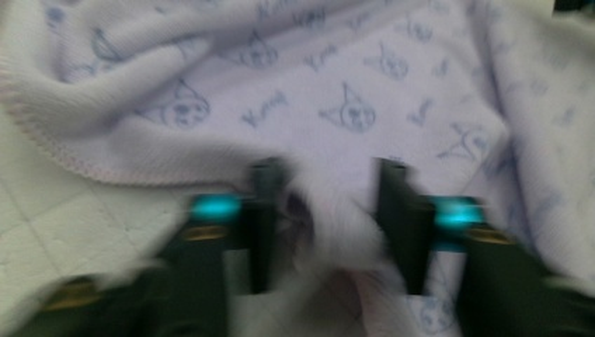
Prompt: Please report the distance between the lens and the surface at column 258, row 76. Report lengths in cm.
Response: 14.3

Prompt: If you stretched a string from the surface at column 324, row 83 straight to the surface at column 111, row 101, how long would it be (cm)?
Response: 9.6

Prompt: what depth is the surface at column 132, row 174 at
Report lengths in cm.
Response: 9.2

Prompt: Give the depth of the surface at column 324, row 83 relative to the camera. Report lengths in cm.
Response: 15.5

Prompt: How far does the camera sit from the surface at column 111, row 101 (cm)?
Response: 9.5

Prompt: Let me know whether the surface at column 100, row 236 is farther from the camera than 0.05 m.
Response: Yes

